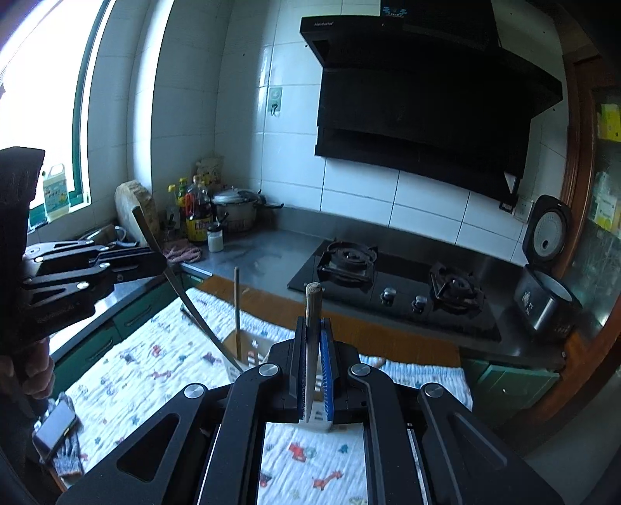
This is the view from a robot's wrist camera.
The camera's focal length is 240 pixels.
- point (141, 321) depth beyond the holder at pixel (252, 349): 316 millimetres
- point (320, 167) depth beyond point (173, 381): 639 millimetres
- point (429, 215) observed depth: 938 millimetres
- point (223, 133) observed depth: 1098 millimetres
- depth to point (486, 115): 586 millimetres
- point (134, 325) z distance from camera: 654 millimetres
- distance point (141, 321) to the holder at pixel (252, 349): 602 millimetres
